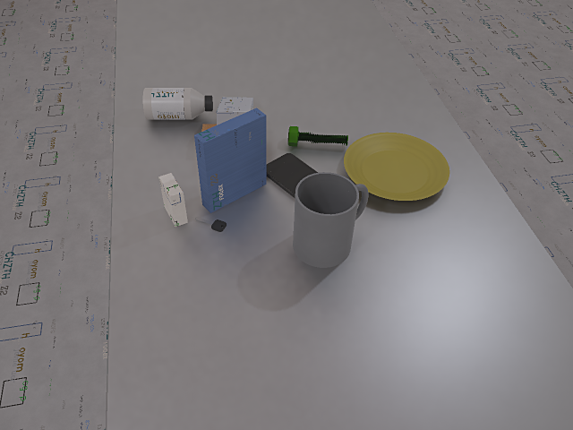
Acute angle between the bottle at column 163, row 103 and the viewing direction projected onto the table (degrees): 86
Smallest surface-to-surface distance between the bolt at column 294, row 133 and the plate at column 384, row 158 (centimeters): 1
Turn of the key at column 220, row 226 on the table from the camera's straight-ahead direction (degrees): 68
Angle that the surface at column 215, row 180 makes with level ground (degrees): 90
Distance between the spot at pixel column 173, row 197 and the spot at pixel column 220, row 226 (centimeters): 9
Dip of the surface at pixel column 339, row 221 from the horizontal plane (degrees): 90
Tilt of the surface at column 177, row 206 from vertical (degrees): 0
